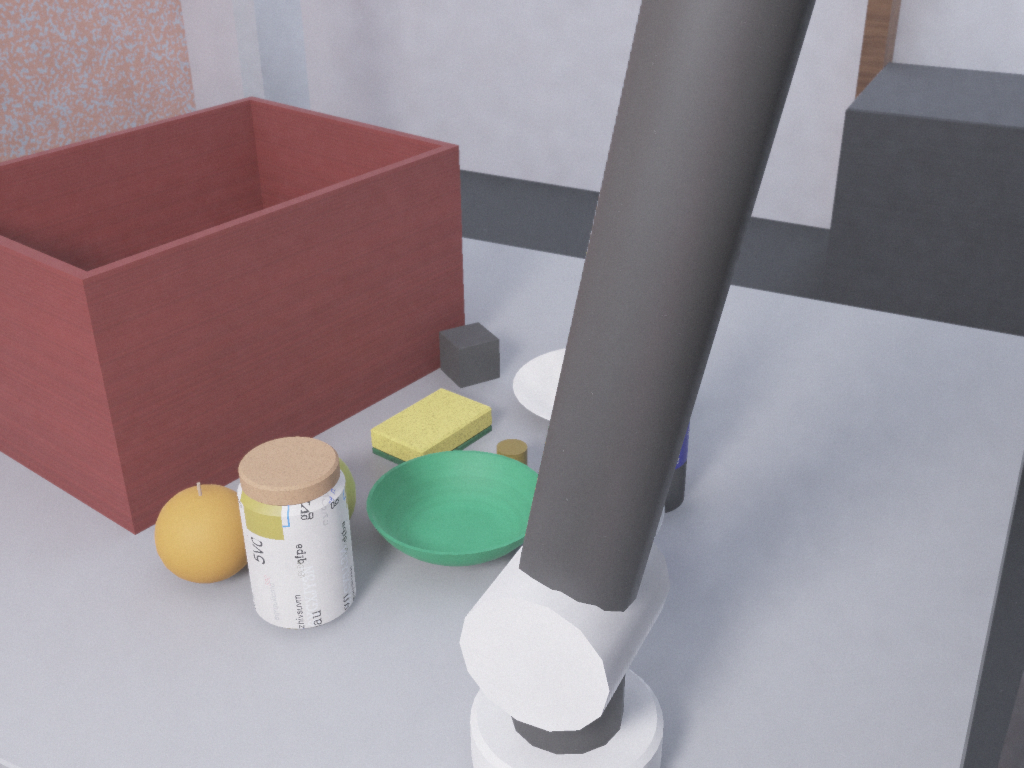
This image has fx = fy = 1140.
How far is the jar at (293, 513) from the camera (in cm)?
79.6
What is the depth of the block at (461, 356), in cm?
114.0
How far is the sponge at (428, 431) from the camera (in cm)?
105.6
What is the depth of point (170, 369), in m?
0.88
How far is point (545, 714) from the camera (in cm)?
62.1
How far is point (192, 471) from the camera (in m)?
0.93
